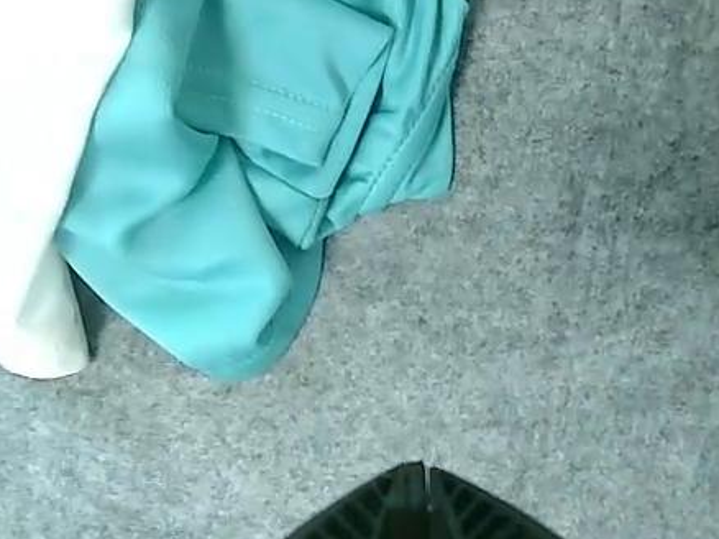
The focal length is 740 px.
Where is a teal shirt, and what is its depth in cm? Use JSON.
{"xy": [273, 107], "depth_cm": 20.8}
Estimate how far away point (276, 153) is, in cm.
21.4
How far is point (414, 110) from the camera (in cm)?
21.3
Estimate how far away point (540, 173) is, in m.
0.233
